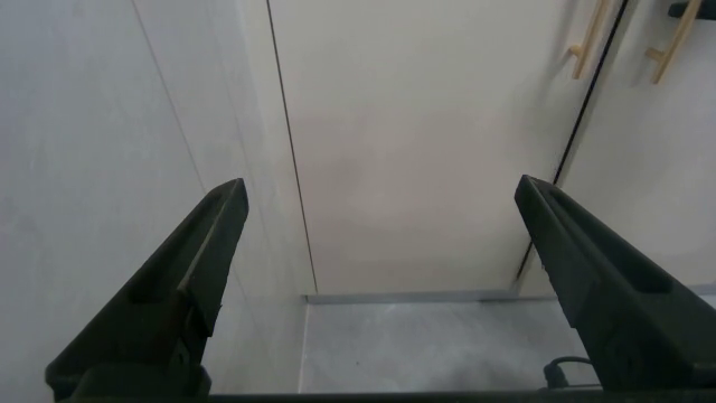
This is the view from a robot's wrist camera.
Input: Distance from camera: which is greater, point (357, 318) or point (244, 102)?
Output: point (357, 318)
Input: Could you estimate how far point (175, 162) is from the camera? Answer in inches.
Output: around 9.6 inches
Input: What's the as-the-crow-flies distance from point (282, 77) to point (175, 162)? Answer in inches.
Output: around 9.9 inches
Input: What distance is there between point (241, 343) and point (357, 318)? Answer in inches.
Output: around 17.5 inches
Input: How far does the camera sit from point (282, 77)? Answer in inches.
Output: around 17.9 inches
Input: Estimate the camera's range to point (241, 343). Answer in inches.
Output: around 14.9 inches
